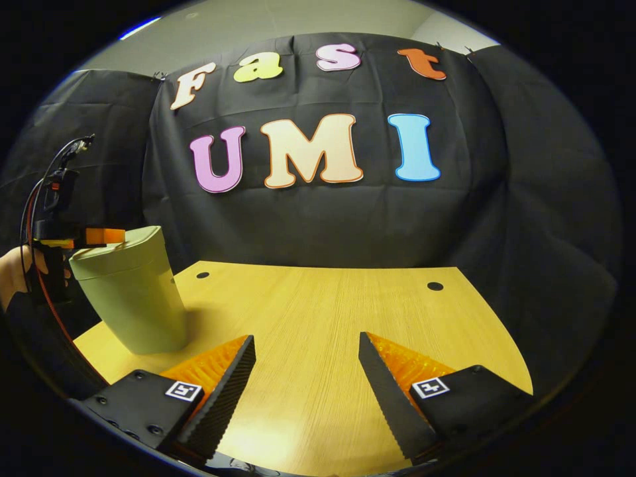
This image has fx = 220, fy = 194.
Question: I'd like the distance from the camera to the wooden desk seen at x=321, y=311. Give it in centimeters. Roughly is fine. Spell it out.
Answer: fifty-one centimetres

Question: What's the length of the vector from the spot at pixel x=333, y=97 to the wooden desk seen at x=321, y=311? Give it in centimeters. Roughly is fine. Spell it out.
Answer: eighty-one centimetres

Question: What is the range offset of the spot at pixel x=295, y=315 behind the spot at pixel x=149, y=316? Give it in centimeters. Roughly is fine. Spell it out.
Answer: twenty centimetres

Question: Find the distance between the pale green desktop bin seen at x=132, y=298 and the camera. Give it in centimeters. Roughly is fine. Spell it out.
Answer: twenty-seven centimetres

